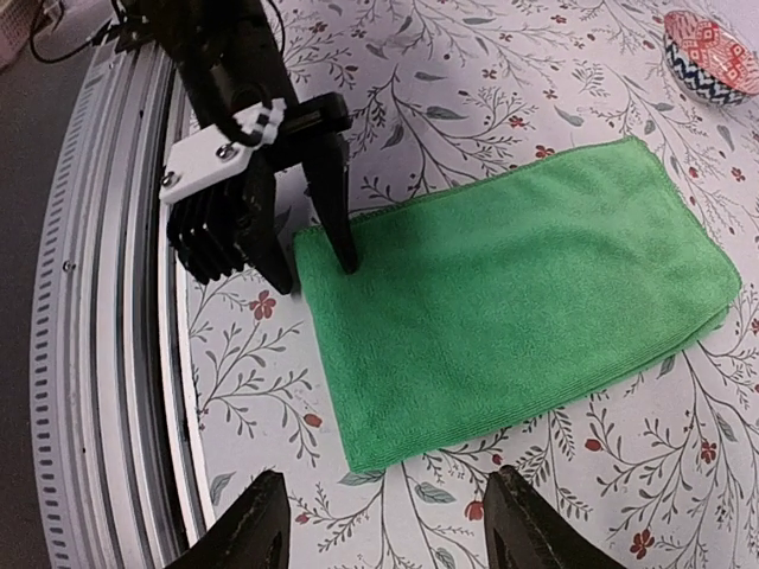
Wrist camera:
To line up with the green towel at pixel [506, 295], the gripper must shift right.
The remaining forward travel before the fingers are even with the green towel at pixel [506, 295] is 0.140 m.
